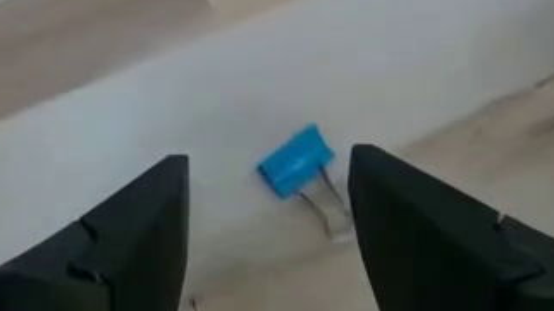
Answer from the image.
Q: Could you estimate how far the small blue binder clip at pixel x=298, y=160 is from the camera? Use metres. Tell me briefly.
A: Its depth is about 0.125m.
